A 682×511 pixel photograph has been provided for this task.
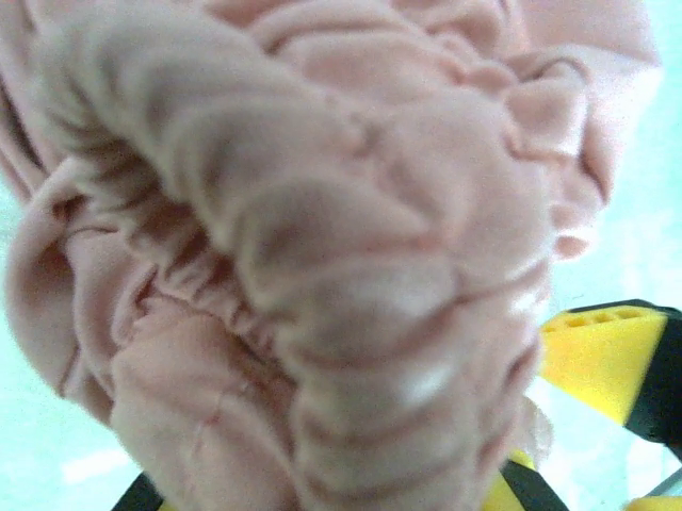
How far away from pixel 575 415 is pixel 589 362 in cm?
20.6

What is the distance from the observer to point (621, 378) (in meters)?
0.190

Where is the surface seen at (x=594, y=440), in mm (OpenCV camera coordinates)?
(237, 167, 378)

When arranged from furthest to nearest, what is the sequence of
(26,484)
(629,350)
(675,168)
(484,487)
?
(675,168)
(629,350)
(26,484)
(484,487)

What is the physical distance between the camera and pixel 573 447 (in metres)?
0.362

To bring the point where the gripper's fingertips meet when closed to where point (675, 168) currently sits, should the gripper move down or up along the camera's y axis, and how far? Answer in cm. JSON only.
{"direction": "up", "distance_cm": 11.4}

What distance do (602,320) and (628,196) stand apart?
0.205 meters

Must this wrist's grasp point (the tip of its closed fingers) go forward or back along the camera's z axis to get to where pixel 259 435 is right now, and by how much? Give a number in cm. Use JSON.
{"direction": "back", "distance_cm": 2.1}

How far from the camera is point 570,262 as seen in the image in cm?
31.4

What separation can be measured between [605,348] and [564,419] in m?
0.198

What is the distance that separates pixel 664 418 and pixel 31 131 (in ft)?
0.931

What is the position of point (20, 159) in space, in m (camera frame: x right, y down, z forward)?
(-0.105, -0.033, 0.138)

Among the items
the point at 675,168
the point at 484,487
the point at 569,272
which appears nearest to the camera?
the point at 484,487

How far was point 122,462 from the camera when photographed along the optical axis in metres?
0.178

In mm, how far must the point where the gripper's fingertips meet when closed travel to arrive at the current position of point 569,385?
151

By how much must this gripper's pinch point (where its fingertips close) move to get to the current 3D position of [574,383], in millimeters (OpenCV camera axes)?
(112, 24, 101)

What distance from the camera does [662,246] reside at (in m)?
0.383

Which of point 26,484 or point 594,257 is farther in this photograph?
point 594,257

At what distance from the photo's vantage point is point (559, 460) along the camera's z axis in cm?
35.4

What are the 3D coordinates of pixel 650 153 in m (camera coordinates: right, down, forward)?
(0.265, -0.087, 0.347)

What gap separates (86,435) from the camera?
169 mm

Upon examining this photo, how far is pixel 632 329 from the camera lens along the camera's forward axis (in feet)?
0.603

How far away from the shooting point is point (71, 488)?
170 millimetres

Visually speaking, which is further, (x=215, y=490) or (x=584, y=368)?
(x=584, y=368)

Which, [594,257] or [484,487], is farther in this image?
[594,257]

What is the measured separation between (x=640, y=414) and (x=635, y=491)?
13.74 inches

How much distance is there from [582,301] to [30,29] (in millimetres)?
372
